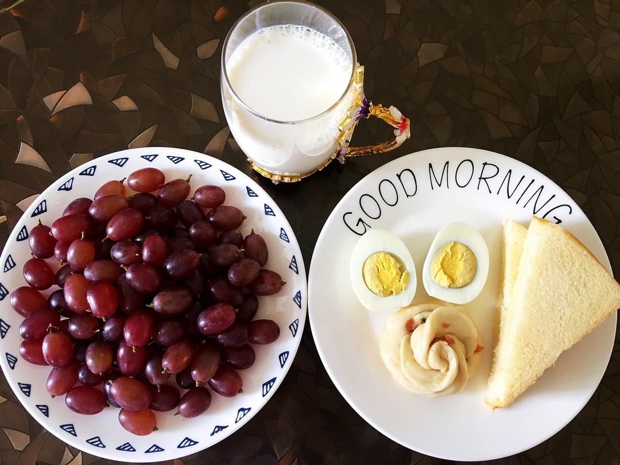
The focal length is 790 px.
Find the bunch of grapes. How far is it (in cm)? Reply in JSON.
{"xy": [144, 300], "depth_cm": 50.9}
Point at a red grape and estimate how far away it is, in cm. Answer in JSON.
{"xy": [85, 400], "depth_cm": 50.1}
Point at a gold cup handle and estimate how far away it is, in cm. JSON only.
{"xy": [364, 114], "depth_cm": 50.8}
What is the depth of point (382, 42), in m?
0.606
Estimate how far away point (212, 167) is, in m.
0.541
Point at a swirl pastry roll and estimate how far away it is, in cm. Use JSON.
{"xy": [431, 348], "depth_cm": 51.1}
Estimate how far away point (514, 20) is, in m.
0.614
